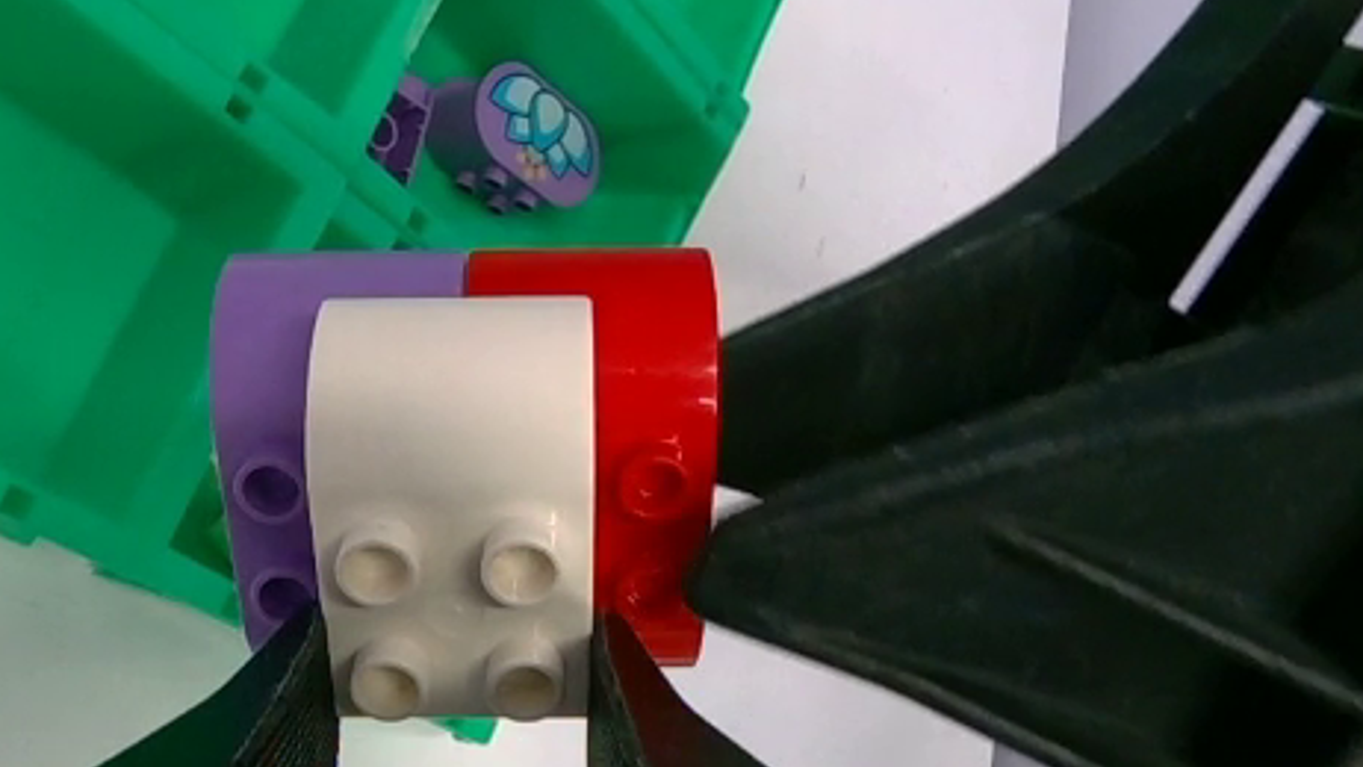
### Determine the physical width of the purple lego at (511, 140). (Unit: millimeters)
64 mm

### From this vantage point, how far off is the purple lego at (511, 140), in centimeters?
41.1 cm

